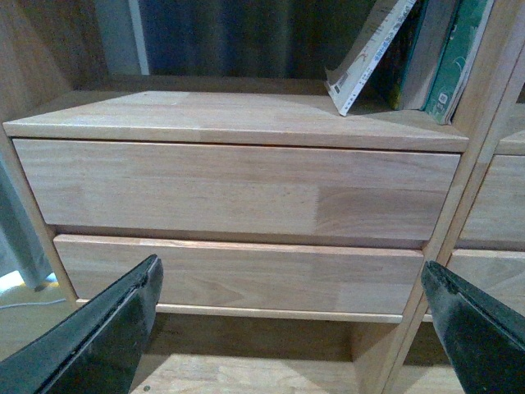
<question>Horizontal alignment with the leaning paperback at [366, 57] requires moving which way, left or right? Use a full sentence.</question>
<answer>In the photo, the leaning paperback at [366, 57] is found to the right of the gripper.</answer>
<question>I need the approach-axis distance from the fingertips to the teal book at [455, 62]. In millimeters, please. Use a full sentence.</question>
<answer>Along where the gripper points, the separation between its tips and the teal book at [455, 62] is 351 mm.</answer>
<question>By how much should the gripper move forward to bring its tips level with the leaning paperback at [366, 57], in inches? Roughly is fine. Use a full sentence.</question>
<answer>Looking down the gripper's axis, the fingertips are behind the leaning paperback at [366, 57] by 15 in.</answer>
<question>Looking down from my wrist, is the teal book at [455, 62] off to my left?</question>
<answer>nope</answer>
